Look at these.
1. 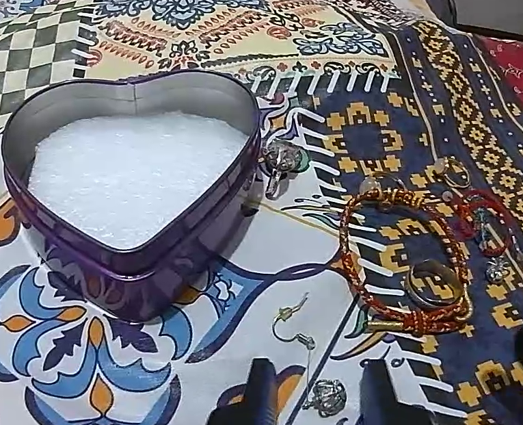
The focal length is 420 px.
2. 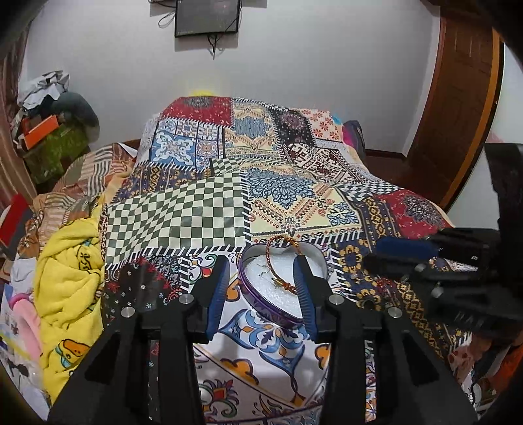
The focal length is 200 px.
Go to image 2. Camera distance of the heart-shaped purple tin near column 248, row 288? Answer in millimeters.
191 mm from the camera.
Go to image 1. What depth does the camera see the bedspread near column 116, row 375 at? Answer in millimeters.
Roughly 113 mm from the viewpoint.
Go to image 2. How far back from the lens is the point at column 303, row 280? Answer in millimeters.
I'd say 97 mm.
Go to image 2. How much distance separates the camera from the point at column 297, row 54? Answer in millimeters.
Maybe 1069 mm.
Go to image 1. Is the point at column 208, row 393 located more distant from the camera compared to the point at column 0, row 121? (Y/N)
N.
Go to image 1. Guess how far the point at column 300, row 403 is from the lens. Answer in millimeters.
It's 113 mm away.
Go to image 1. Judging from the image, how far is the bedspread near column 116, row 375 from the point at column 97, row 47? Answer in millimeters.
My estimate is 182 mm.
